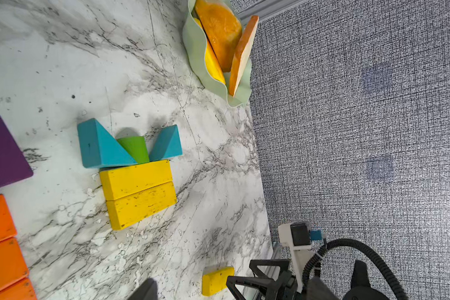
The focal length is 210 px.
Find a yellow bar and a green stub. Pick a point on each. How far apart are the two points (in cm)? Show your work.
Yellow bar: pixel (140, 205), depth: about 23.7 cm
Green stub: pixel (134, 144), depth: about 23.4 cm
Offset across the image: about 6.5 cm
Depth offset = 23.7 - 23.4 = 0.3 cm
Total distance = sqrt(offset across the image^2 + depth offset^2) = sqrt(6.5^2 + 0.3^2) = 6.5 cm
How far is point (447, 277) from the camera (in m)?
0.549
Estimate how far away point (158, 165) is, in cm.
26.7
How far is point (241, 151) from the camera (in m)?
0.548
